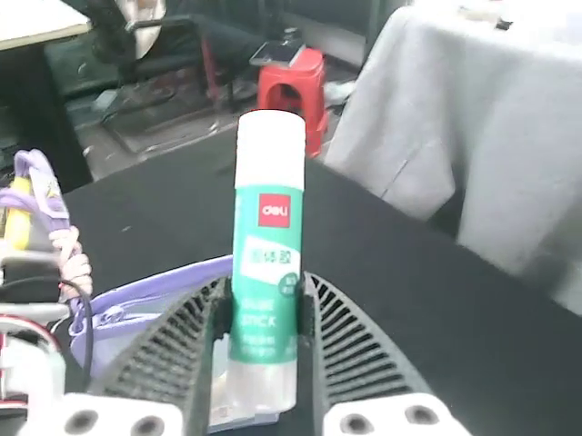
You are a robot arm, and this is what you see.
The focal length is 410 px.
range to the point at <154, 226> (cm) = 59.6
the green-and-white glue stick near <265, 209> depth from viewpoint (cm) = 13.2
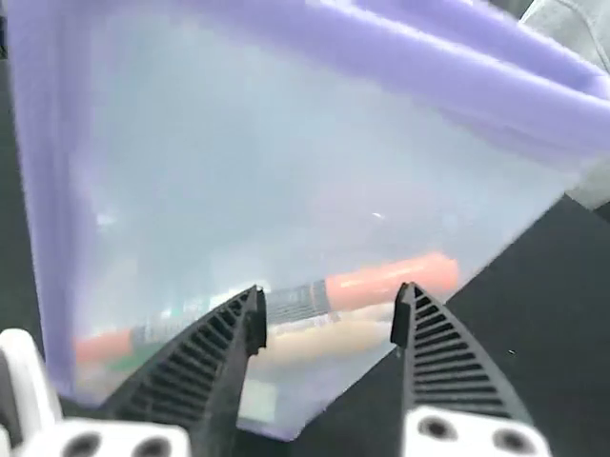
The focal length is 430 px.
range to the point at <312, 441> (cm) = 24.5
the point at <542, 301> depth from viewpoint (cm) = 34.4
